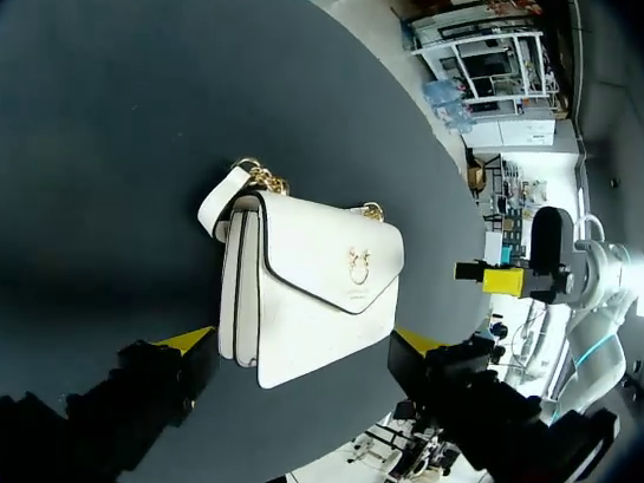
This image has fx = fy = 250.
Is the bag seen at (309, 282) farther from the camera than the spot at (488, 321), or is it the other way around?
the spot at (488, 321)

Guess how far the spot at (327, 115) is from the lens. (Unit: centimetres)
26.5 cm

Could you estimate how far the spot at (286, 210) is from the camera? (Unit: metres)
0.163 m

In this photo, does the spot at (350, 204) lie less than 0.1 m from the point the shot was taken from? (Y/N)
N

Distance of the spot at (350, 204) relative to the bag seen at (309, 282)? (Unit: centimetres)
15.6 cm

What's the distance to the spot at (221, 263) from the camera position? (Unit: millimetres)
188 mm

